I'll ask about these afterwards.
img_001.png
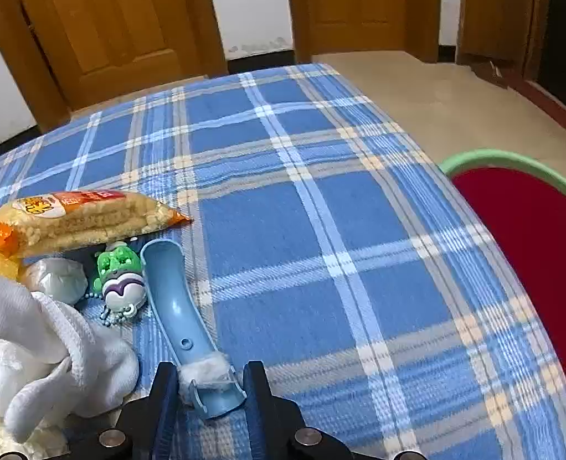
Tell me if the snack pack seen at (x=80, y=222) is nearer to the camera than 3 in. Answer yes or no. no
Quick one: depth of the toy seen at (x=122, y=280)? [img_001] Roughly 5.2 in.
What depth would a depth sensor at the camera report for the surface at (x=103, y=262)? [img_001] 5.5 in, roughly.
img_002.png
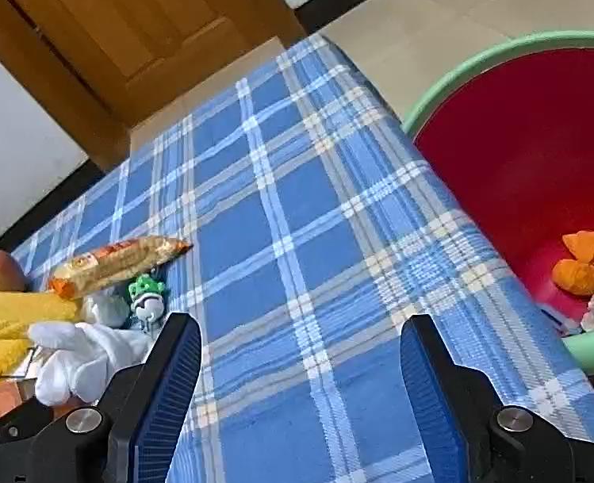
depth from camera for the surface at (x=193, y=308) Around 11.9 in.
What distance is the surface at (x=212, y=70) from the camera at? Roughly 78.1 in from the viewpoint.
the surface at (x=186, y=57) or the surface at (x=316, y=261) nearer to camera That's the surface at (x=316, y=261).
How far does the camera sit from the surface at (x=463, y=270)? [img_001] Somewhere near 6.0 in.
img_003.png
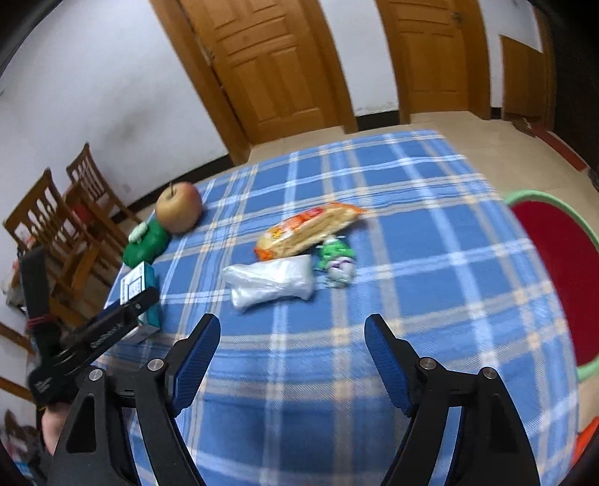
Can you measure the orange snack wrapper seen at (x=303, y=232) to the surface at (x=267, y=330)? Somewhere around 3.3 in.
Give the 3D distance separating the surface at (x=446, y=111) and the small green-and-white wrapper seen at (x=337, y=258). Estimated: 88.3 in.
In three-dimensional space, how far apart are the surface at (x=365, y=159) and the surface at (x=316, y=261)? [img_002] My estimate is 3.0 in.
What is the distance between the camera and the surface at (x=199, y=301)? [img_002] It's roughly 11.9 in from the lens.
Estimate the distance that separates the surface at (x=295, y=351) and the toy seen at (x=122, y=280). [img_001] Roughly 3.1 in in a straight line.
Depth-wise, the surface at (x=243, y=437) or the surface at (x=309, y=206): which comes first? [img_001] The surface at (x=243, y=437) is nearer.
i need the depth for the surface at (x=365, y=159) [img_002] 11.8 in or so.
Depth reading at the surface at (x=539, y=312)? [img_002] It's 7.4 in away.
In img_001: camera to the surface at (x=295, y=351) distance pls Approximately 5.1 in.
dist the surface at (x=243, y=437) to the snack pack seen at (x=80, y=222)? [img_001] approx 4.5 in
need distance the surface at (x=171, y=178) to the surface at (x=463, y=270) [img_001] Looks like 6.9 in.
